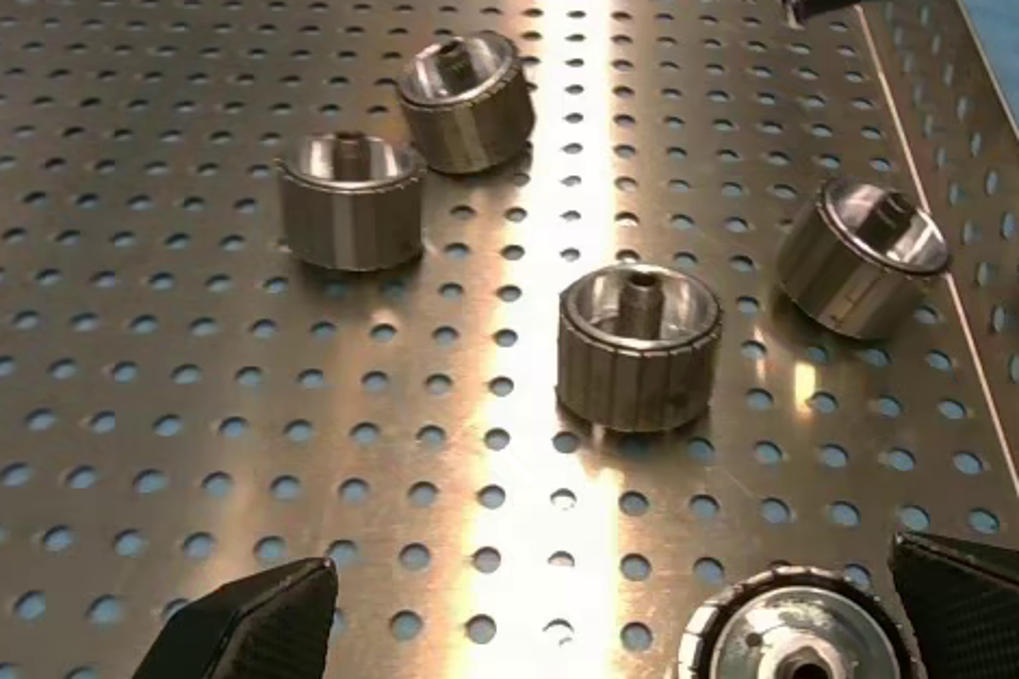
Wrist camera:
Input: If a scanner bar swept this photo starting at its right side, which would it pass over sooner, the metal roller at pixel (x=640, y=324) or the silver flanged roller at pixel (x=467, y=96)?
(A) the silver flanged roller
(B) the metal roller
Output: B
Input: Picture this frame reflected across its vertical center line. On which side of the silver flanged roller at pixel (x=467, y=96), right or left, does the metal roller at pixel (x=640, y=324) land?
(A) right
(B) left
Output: B
